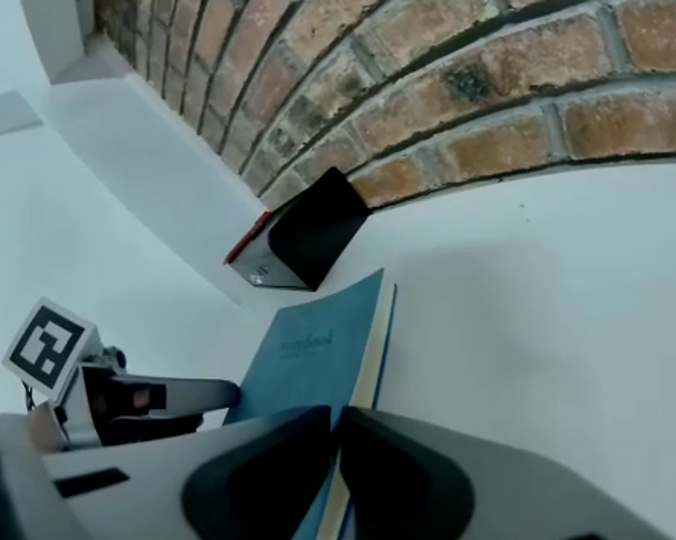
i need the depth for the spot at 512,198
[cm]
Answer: Its depth is about 15.7 centimetres.
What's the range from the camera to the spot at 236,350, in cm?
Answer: 29.4 centimetres from the camera.
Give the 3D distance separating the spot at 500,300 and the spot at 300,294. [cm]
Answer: Around 21.9 centimetres, point to point.
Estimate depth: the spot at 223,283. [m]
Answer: Approximately 0.434 metres.
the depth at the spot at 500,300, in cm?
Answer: Looks like 11.0 centimetres.
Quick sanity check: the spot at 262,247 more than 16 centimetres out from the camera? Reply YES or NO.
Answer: YES
